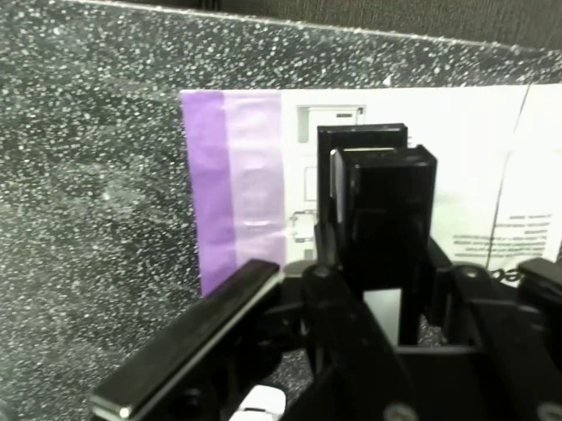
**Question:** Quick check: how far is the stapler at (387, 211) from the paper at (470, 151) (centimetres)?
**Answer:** about 18.2 centimeters

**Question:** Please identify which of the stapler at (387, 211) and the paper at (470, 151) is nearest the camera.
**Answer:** the stapler

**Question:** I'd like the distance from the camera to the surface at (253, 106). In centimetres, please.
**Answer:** about 28.8 centimeters

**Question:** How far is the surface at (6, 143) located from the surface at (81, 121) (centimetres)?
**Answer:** about 5.7 centimeters

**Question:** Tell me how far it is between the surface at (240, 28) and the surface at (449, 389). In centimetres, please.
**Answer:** about 24.6 centimeters

